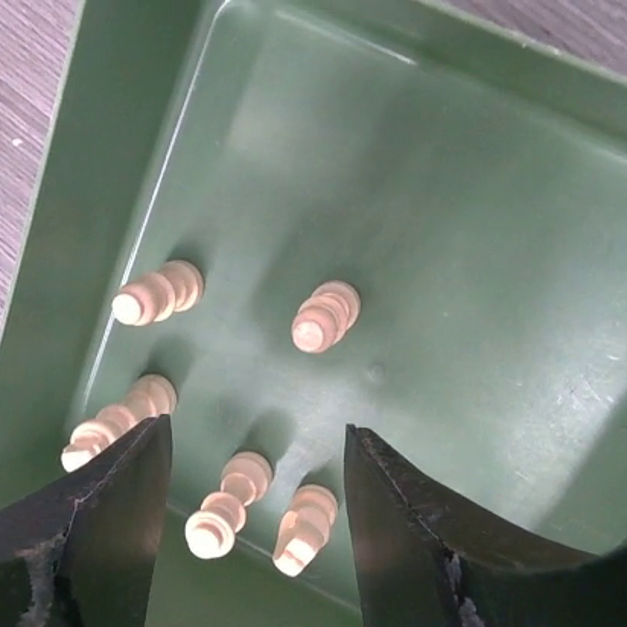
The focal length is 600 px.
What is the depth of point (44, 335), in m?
0.182
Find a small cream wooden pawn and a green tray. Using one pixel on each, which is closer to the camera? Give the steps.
Small cream wooden pawn: pixel (309, 518), depth ≈ 19.3 cm
Green tray: pixel (531, 216), depth ≈ 16.9 cm
Compare the depths: 16.9 < 19.3
Closer: green tray
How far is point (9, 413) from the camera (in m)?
0.185
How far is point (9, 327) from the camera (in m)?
0.162
